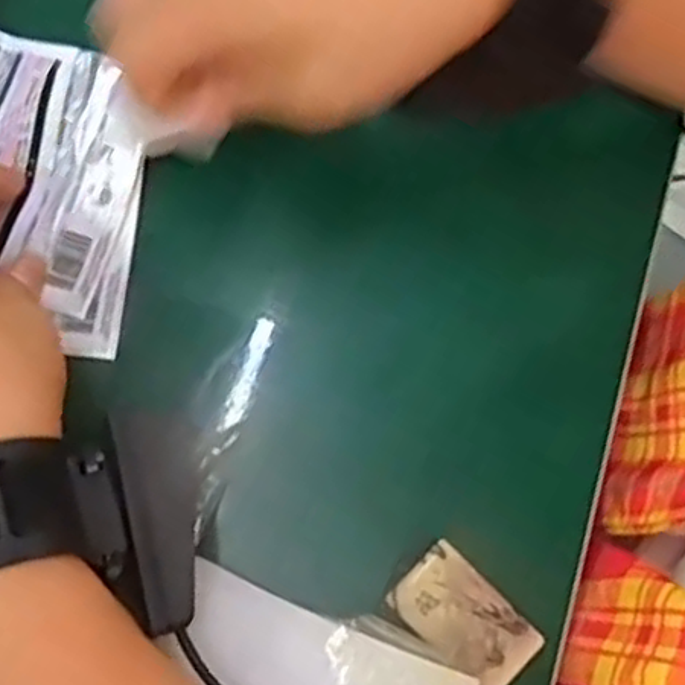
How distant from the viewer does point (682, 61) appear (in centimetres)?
32.4

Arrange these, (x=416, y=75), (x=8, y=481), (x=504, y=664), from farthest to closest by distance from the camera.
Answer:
(x=504, y=664) > (x=416, y=75) > (x=8, y=481)

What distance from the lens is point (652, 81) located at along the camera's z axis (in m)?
0.33

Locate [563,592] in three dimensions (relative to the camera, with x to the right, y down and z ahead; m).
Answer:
(0.084, 0.095, 0.358)

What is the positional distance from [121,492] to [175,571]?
3.0cm

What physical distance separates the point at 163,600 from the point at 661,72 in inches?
9.50

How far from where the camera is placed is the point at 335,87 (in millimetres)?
298

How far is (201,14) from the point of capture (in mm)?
295

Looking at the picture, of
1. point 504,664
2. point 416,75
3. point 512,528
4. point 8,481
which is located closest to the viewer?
point 8,481

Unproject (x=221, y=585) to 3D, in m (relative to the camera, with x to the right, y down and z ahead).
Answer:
(-0.041, 0.082, 0.315)

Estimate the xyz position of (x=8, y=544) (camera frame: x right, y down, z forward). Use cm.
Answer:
(-8.8, 5.3, 24.4)

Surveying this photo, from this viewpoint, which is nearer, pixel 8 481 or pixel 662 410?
pixel 8 481

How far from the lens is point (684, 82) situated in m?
0.33

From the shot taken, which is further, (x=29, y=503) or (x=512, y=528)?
(x=512, y=528)

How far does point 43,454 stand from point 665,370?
252 millimetres

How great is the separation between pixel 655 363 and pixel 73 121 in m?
0.26

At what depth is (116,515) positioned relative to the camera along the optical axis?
283 mm

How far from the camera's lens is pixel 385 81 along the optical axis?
0.30 m

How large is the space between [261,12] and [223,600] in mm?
191

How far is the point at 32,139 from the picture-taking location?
358 millimetres

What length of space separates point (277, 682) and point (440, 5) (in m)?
0.22

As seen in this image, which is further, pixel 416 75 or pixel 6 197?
pixel 6 197

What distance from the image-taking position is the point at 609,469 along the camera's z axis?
0.39m
